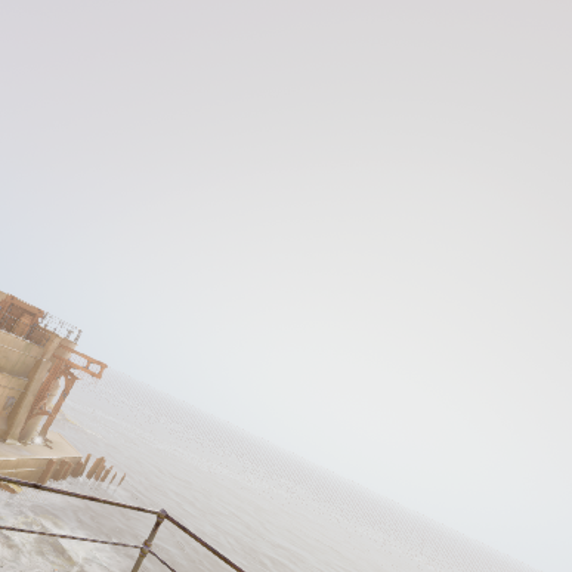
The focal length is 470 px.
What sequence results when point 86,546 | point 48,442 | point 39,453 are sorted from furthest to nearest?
point 48,442
point 39,453
point 86,546

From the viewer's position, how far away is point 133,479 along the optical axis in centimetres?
4496

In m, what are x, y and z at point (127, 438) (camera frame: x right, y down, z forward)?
(-24.88, 24.38, 71.98)

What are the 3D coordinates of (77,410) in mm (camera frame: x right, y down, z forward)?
(-35122, 21424, 77712)

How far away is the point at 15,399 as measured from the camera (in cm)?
2742

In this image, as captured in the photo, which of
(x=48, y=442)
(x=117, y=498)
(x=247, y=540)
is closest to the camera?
(x=48, y=442)

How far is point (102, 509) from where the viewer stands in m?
31.4

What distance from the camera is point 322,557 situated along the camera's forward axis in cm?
4902

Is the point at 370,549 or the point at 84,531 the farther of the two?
the point at 370,549

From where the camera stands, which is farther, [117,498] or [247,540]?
[247,540]

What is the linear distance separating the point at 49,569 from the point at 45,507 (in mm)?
9622

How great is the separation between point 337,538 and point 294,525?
415 inches

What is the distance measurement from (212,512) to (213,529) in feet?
24.0

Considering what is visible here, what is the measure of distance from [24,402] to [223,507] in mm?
31203

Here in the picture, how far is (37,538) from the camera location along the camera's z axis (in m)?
21.2

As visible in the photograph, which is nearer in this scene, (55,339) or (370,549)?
(55,339)

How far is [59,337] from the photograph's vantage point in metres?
30.0

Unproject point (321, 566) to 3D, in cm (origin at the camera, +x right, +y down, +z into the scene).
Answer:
(356, 2839, 4438)

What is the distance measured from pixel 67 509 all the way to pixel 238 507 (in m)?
32.0

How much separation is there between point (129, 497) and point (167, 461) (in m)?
30.5

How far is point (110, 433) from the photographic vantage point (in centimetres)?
6801

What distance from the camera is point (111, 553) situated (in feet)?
80.0

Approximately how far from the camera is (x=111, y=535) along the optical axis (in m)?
27.1
